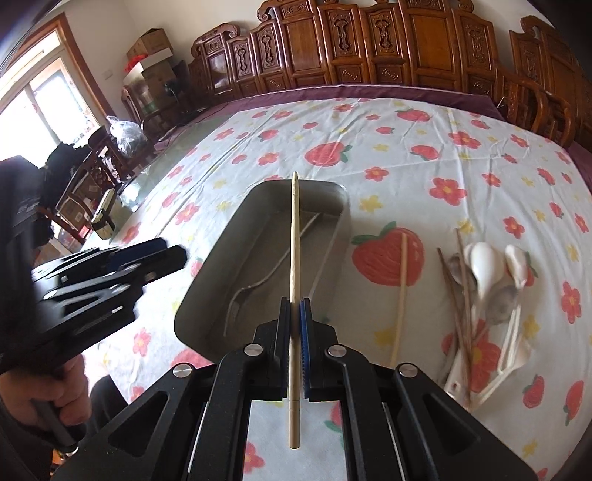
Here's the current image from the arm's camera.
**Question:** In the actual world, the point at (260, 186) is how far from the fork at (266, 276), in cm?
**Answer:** 11.0 centimeters

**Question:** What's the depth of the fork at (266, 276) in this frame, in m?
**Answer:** 0.256 meters

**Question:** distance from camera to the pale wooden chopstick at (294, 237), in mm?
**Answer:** 153 millimeters

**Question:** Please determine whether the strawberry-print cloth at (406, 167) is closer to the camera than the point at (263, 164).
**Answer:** yes

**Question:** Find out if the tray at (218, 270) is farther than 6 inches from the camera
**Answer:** yes

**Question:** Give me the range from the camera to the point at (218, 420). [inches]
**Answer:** 1.8 inches

